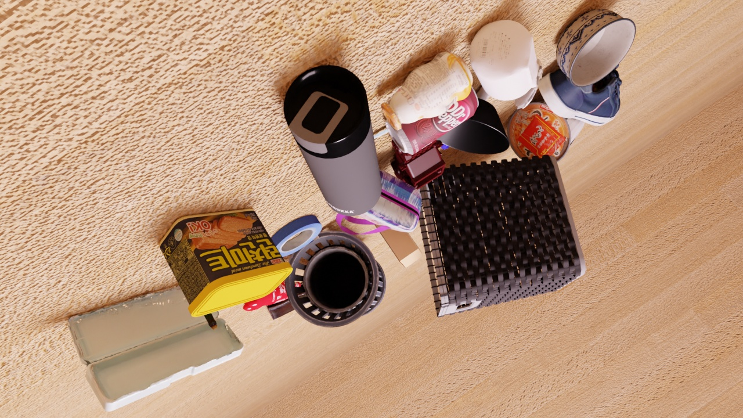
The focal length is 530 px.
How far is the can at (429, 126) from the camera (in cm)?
70.0
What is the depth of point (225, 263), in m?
0.628
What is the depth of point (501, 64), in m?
0.660
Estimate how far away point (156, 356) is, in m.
0.702
